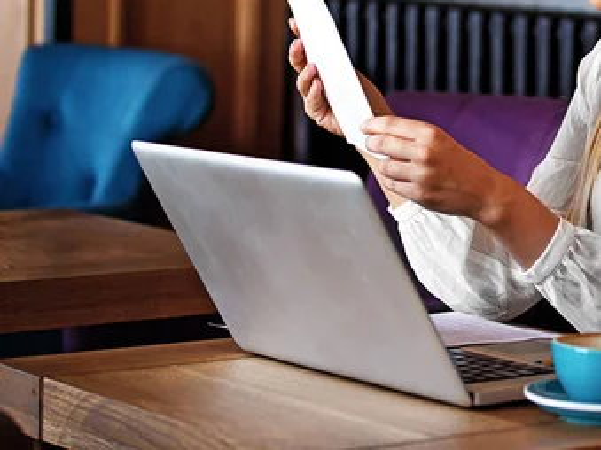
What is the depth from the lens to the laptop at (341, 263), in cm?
216.3
